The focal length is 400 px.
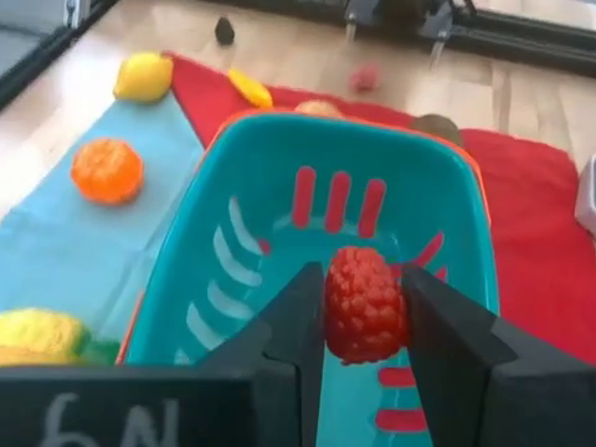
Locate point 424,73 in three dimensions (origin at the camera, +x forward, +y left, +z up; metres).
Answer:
(0.455, -0.145, 0.172)

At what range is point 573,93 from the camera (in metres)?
0.447

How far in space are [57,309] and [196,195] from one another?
0.147 metres

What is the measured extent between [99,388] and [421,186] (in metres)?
0.266

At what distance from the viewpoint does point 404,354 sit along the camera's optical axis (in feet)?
0.874

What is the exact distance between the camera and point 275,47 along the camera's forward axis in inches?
18.61

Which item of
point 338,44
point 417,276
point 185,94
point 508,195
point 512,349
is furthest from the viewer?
point 338,44

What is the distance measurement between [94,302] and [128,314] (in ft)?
0.089

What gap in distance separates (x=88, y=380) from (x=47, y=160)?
39.1cm

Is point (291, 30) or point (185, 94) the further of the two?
point (291, 30)

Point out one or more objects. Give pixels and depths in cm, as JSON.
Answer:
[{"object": "red toy berry", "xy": [363, 296], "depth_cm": 10.1}]

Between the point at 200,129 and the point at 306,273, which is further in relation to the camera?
the point at 200,129

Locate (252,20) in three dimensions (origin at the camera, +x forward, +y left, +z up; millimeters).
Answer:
(503, 56, 253)

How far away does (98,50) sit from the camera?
458 millimetres

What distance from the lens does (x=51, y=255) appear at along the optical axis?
0.310m

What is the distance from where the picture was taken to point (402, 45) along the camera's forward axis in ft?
1.593

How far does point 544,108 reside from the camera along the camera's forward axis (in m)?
0.429

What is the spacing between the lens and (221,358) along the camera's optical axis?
0.062 m
